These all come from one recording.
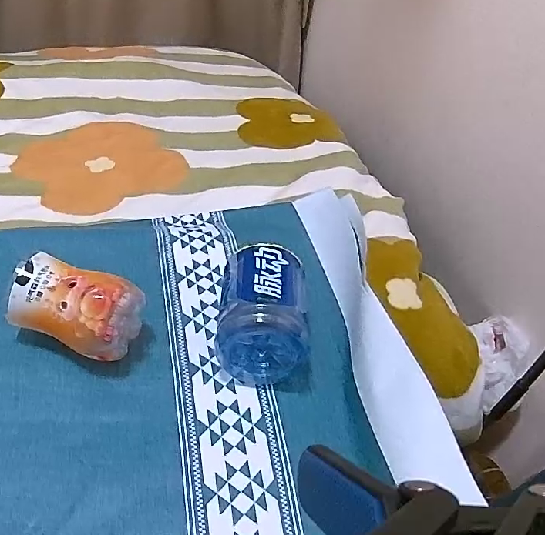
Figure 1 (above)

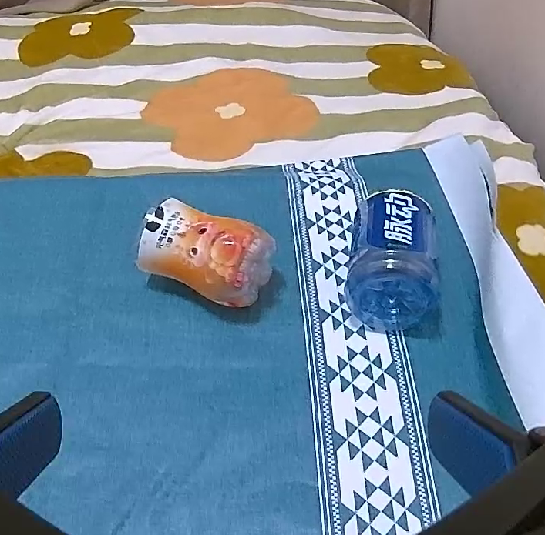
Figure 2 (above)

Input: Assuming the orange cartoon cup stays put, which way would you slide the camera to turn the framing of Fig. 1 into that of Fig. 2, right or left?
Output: Left
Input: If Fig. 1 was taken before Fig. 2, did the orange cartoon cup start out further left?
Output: Yes
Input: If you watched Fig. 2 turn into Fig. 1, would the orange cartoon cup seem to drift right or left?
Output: Left
